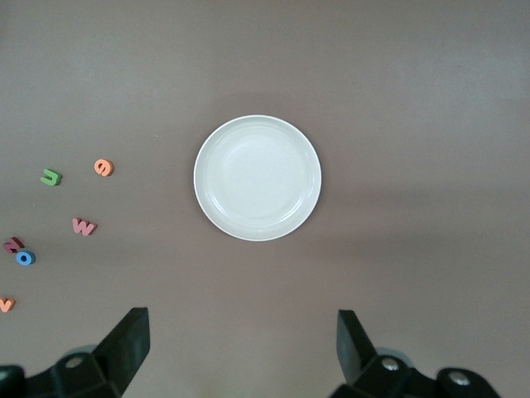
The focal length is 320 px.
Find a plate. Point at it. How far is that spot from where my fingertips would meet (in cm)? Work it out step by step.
Where the fingertips would meet: pixel (246, 317), depth ~ 16.4 cm
Plate: pixel (257, 173), depth ~ 51.6 cm
Forward = object depth - fingertip depth = 51.6 - 16.4 = 35.2 cm
Right of the fingertips ~ -0.5 cm
Down from the fingertips ~ -10.2 cm
Distance = sqrt(forward**2 + right**2 + down**2) = sqrt(35.2**2 + (-0.5)**2 + (-10.2)**2) = 36.7 cm
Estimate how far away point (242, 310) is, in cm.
57.4
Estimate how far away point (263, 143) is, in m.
0.504
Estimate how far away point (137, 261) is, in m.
0.554
